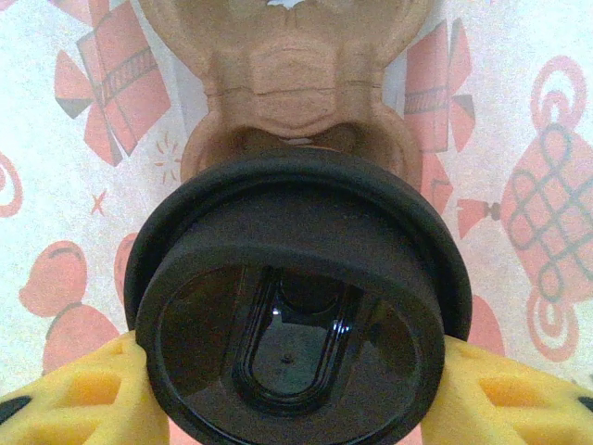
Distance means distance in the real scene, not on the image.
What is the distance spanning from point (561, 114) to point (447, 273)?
1.61 inches

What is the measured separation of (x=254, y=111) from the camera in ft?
0.474

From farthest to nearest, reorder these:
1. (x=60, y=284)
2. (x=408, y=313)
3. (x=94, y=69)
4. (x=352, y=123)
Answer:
(x=352, y=123), (x=94, y=69), (x=60, y=284), (x=408, y=313)

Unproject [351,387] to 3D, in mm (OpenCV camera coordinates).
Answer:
(11, 37, 79)

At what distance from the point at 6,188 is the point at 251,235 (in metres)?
0.068

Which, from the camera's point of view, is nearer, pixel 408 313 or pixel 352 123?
pixel 408 313

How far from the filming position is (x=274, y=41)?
0.134 meters

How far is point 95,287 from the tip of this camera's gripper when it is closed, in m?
0.074

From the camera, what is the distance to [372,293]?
0.213 feet

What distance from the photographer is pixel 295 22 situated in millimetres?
137

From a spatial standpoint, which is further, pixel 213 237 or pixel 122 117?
pixel 122 117

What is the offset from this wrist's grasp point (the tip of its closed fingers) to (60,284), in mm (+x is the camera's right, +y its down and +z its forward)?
(-70, -16, 11)

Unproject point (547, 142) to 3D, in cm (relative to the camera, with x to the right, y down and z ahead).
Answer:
(5.5, -1.7, 8.0)

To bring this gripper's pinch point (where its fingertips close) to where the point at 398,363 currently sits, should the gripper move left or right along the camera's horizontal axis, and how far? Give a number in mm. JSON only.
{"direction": "right", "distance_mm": 20}

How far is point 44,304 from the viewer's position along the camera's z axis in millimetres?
97

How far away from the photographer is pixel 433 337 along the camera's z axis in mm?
69

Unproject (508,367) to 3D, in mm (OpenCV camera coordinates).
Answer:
(42, 30, 72)

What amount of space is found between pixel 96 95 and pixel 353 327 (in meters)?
0.120

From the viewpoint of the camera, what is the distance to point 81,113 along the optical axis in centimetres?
12.0

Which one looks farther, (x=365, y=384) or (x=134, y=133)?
(x=134, y=133)

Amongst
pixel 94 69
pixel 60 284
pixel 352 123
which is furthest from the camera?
pixel 352 123

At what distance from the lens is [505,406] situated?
65mm

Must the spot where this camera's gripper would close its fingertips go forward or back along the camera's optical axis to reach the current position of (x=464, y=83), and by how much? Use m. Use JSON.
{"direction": "forward", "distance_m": 0.019}

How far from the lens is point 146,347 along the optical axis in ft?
0.246

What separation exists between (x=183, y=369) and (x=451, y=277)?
62 mm

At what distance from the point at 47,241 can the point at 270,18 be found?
0.113 meters

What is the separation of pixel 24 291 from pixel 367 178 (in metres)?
0.089
